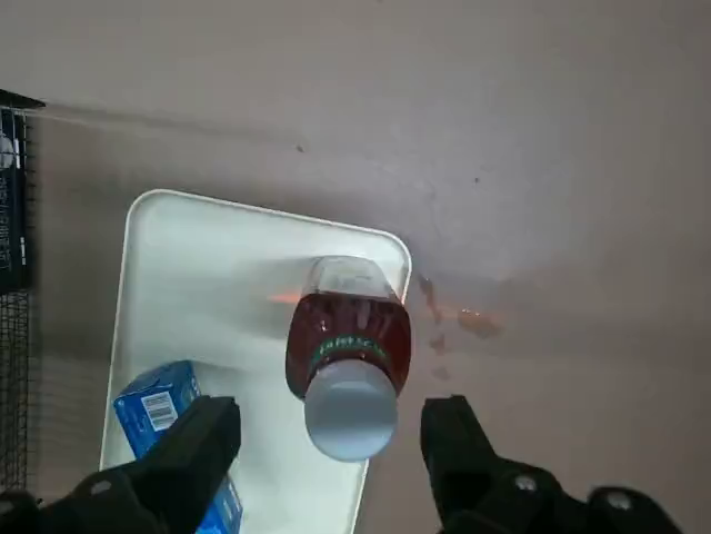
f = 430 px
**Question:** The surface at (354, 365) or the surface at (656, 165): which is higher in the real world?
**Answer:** the surface at (354, 365)

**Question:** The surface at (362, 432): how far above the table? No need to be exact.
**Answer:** 25 cm

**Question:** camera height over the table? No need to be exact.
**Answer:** 41 cm

